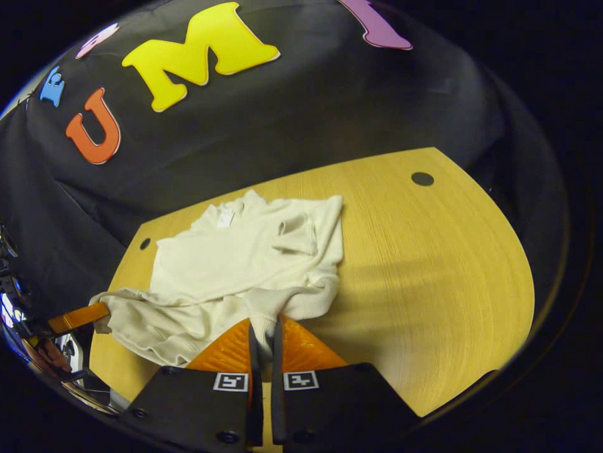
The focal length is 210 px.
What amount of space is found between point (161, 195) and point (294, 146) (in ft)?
1.576

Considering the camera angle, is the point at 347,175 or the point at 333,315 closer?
the point at 333,315

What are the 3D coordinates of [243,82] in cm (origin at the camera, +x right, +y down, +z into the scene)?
(-10.9, -37.3, 33.1)

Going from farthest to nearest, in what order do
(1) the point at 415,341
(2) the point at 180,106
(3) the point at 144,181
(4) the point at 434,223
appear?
(3) the point at 144,181, (2) the point at 180,106, (4) the point at 434,223, (1) the point at 415,341

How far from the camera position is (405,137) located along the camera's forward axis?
46.1 centimetres

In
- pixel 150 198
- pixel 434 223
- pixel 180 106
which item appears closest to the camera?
pixel 434 223

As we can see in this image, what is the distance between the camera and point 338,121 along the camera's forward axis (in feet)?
1.419

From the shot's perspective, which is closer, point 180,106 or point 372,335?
point 372,335

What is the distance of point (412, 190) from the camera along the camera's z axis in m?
0.382

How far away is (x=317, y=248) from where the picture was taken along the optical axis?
1.018ft

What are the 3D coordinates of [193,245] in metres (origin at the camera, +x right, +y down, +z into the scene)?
(-0.239, 0.048, 0.399)

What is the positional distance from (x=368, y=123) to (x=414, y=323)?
491 mm

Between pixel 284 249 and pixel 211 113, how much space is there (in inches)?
16.02

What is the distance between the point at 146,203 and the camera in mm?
580

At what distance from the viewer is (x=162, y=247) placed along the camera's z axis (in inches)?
15.79

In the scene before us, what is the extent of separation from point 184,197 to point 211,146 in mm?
238

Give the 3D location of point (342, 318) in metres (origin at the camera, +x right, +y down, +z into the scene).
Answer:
(0.061, 0.140, 0.246)

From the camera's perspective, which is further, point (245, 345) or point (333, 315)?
point (333, 315)

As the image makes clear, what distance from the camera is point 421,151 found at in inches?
18.61

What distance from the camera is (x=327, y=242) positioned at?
32.8cm

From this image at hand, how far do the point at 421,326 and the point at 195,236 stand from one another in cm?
48.2

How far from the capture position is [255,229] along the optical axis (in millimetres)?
405

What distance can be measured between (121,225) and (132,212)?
169 mm
